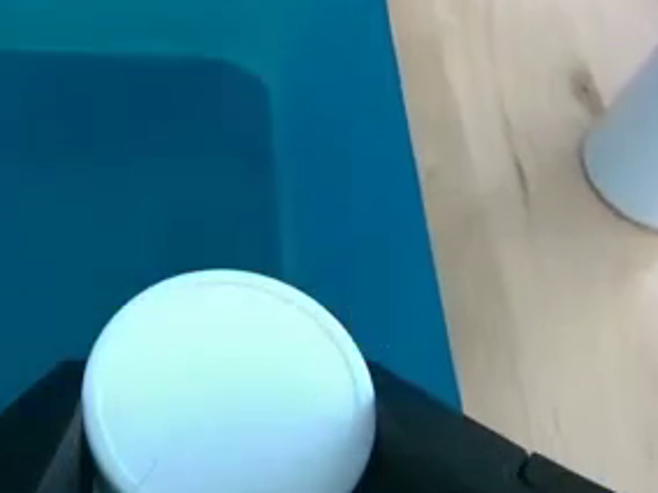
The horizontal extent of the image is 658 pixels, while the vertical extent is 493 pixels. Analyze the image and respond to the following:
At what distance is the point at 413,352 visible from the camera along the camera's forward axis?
0.410 ft

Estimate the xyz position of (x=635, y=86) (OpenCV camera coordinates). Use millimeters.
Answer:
(74, -39, 209)

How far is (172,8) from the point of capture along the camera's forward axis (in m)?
0.203

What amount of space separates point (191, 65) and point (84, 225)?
6.0 cm

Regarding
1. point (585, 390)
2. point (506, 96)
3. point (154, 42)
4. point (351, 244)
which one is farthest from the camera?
point (506, 96)

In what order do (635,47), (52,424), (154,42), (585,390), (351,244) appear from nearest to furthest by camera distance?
(52,424)
(351,244)
(585,390)
(154,42)
(635,47)

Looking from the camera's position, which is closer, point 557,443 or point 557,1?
point 557,443

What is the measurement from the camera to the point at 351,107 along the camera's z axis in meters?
0.163

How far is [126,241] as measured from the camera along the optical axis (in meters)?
0.183

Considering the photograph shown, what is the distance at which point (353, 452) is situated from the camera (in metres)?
0.088

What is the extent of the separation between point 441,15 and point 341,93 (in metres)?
0.094

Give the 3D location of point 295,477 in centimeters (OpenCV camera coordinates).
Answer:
(-0.4, 2.6, 8.5)

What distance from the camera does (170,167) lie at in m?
0.196

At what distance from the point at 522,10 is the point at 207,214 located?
0.130 metres

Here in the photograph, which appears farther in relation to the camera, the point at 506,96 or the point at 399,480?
the point at 506,96

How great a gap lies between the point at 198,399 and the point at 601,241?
0.154 meters

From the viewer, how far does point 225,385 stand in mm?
88

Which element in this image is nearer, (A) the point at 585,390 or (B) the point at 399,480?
(B) the point at 399,480

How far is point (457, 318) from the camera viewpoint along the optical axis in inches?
7.60

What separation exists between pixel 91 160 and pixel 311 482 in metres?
0.132

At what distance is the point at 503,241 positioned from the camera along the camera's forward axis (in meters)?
0.208

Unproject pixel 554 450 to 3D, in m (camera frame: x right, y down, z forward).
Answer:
(0.048, 0.045, 0.180)

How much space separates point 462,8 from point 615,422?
0.441 ft
